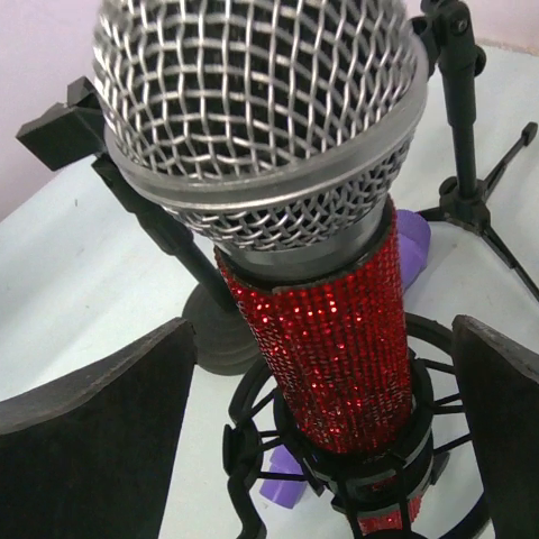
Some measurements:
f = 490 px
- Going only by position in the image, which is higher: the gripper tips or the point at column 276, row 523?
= the gripper tips
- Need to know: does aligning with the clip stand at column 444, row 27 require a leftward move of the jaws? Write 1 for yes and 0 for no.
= 0
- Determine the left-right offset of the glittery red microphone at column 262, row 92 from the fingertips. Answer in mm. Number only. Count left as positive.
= 7
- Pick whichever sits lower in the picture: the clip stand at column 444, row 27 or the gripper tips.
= the gripper tips
